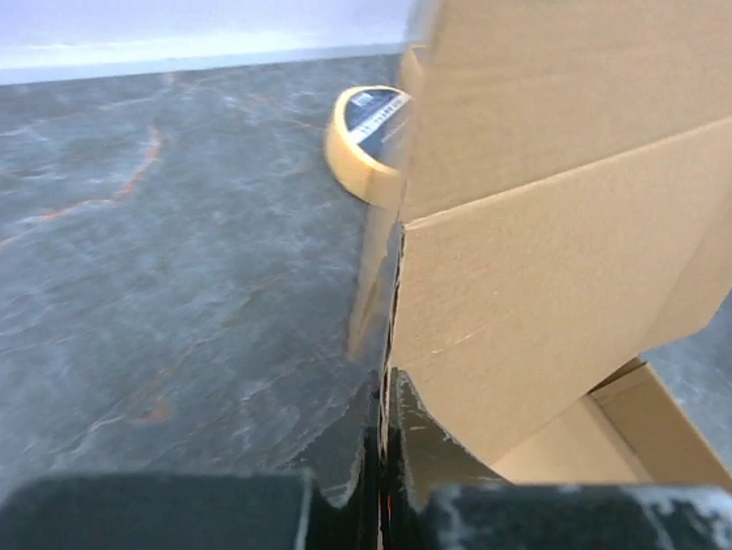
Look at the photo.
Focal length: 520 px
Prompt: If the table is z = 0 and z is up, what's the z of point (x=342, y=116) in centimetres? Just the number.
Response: 4.0

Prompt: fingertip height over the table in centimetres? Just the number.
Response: 18.5

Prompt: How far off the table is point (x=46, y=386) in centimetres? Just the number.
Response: 0.0

